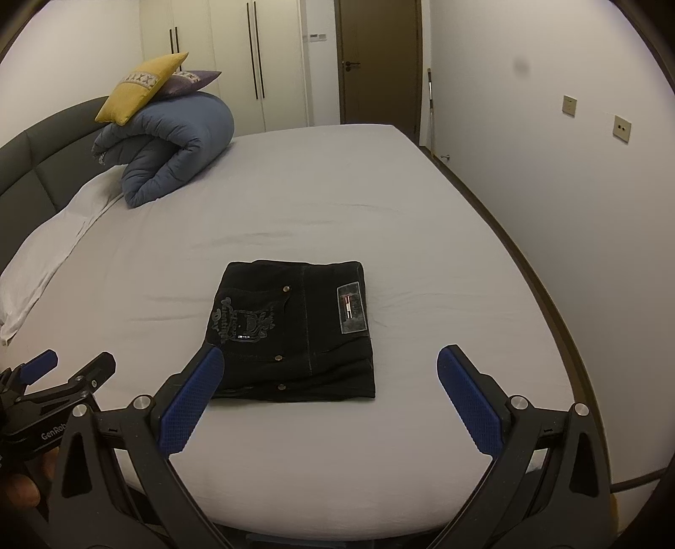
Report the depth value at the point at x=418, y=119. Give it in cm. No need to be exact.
297 centimeters.

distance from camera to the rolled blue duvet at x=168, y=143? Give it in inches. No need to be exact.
31 inches.

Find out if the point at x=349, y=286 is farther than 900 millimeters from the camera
No.

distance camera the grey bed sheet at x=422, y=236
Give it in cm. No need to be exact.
54 centimeters.

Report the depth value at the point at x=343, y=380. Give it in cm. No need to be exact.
30 centimeters.

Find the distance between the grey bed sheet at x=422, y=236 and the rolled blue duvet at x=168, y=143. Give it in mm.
986 millimeters.

